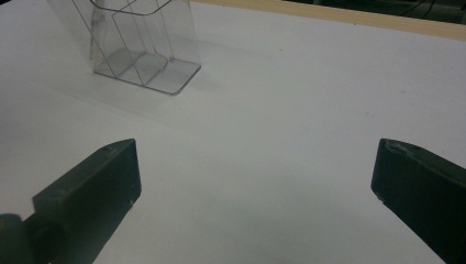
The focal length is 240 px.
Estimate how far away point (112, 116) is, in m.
0.236
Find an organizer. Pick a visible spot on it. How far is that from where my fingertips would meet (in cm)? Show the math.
Where the fingertips would meet: pixel (251, 150), depth ≈ 11.2 cm
Organizer: pixel (143, 43), depth ≈ 21.5 cm
Ahead = object depth − fingertip depth = 21.5 − 11.2 = 10.3 cm
Right of the fingertips ≈ -8.9 cm
Down from the fingertips ≈ -8.9 cm
Distance = √(ahead² + right² + down²) = √(10.3² + (-8.9)² + (-8.9)²) = 16.3 cm
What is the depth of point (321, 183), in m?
0.178
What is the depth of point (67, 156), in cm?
20.7
